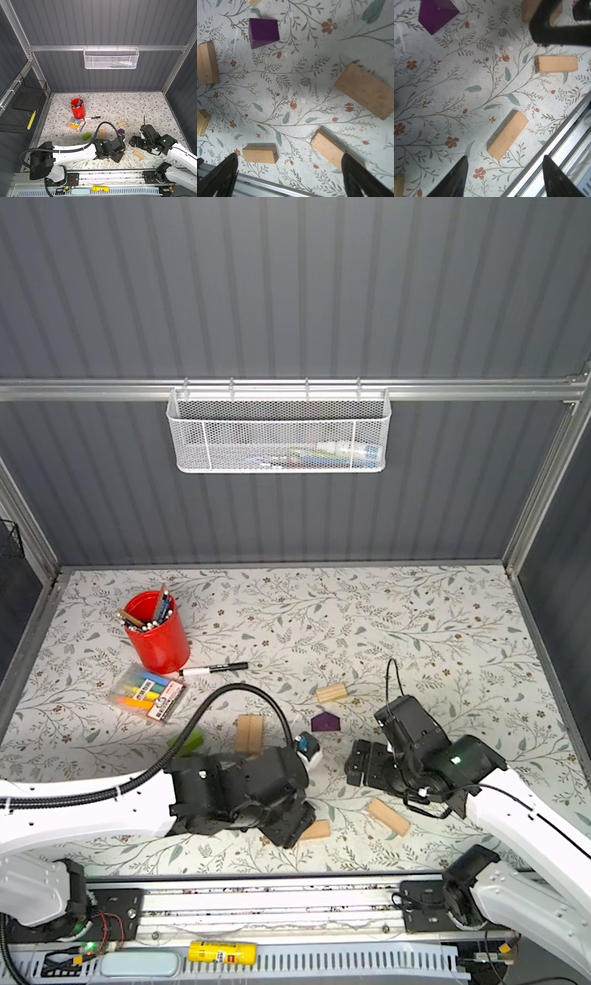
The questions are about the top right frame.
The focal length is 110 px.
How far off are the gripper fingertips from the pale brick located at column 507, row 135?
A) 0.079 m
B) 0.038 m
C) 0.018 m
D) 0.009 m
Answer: A) 0.079 m
